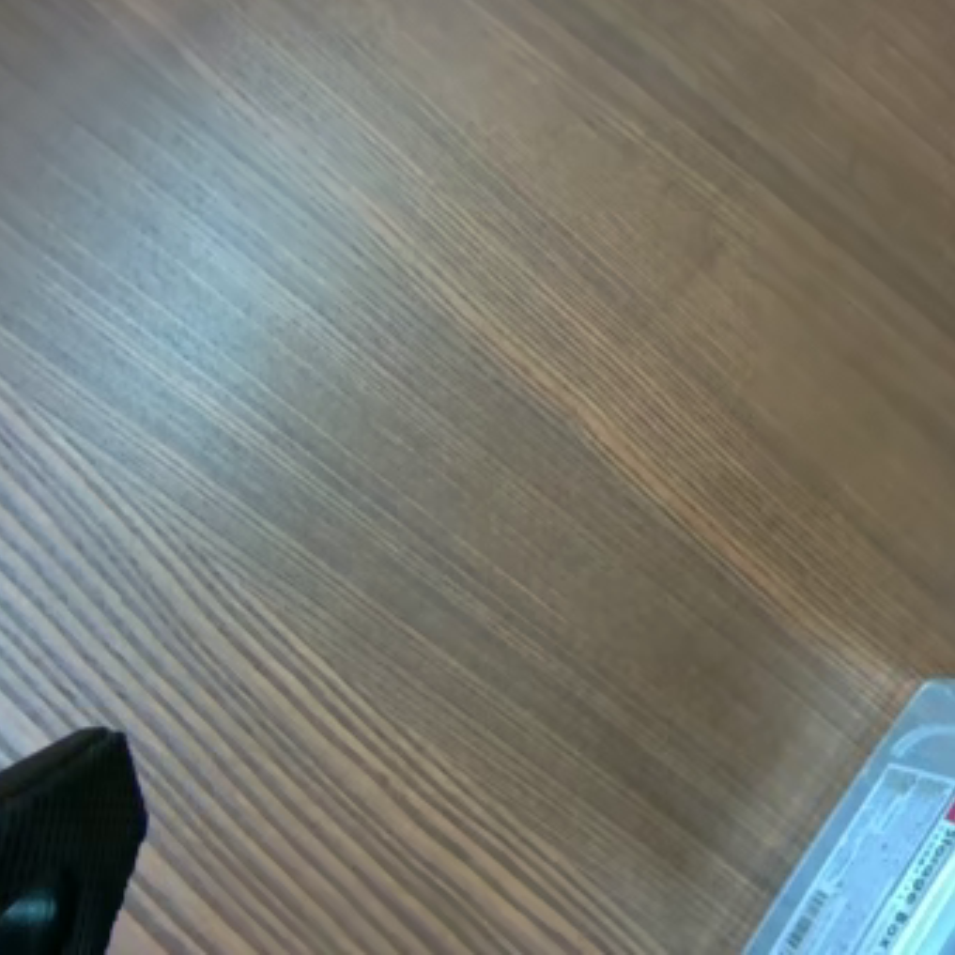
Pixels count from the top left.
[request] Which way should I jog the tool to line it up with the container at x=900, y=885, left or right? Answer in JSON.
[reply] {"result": "right"}
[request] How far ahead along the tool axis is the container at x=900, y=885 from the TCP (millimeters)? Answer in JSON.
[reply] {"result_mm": 116}
